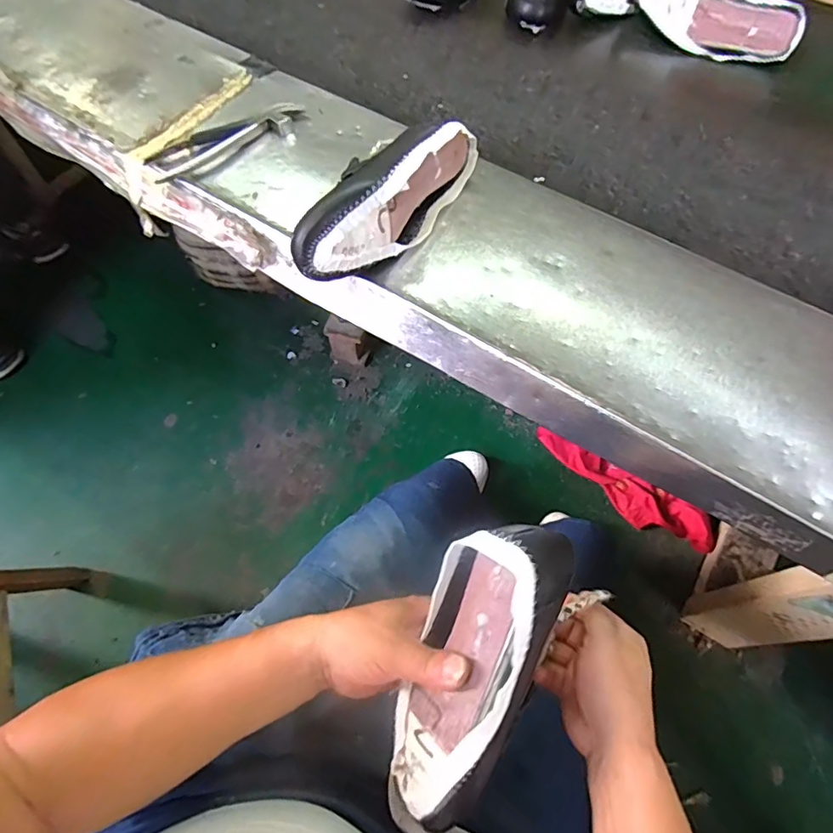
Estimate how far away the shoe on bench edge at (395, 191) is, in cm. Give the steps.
Endpoints: (310, 279), (464, 125)
Real size ~ 21.0 cm
Apparent size = sqrt((464 - 310)**2 + (279 - 125)**2) = 218 px
Focal length ~ 510 px
Distance from the camera = focal length * real size / apparent size = 510 * 21.0 / 218 = 49.1 cm
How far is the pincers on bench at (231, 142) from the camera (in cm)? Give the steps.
Endpoints: (154, 171), (304, 109)
Real size ~ 18.7 cm
Apparent size = sqrt((304 - 154)**2 + (171 - 109)**2) = 162 px
Distance from the camera = focal length * real size / apparent size = 510 * 18.7 / 162 = 58.9 cm
